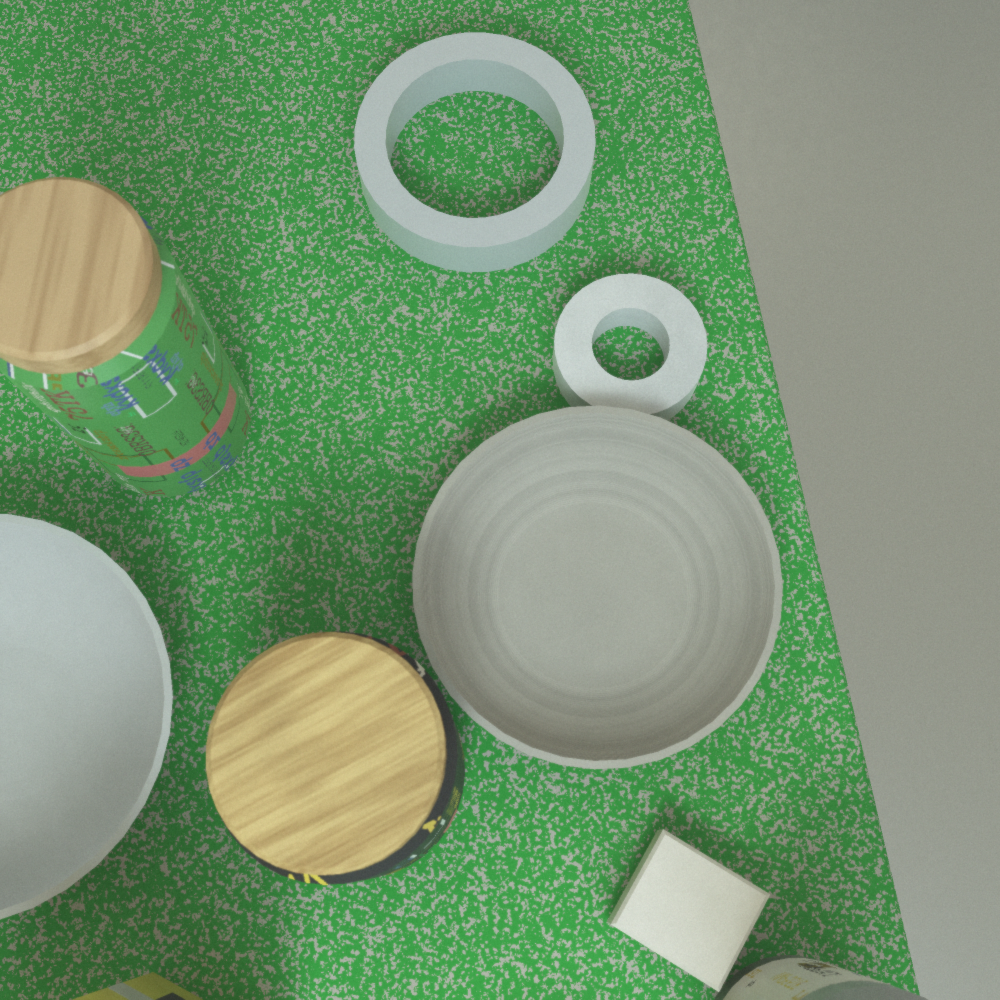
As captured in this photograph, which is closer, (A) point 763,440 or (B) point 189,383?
(B) point 189,383

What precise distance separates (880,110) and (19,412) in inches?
41.25

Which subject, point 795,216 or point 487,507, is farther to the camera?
point 795,216

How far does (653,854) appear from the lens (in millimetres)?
471

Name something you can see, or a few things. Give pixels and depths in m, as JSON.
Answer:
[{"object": "jar", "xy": [334, 759], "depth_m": 0.394}]

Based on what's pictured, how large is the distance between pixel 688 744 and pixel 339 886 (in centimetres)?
14.3

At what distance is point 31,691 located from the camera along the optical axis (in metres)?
0.505

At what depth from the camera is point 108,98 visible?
579 mm

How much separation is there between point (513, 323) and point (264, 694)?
0.217 meters

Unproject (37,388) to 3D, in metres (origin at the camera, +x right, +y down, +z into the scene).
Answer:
(-0.146, -0.035, 0.404)

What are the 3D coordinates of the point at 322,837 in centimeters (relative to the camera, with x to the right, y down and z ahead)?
(-5.4, 10.2, 38.8)

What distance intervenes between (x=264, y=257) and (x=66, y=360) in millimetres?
184

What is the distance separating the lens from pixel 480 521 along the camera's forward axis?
0.514 metres

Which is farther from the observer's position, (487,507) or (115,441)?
(487,507)

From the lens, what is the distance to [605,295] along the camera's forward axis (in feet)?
1.746

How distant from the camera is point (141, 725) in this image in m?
0.487

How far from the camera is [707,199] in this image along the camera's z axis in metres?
0.565

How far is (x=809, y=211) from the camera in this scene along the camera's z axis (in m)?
1.292
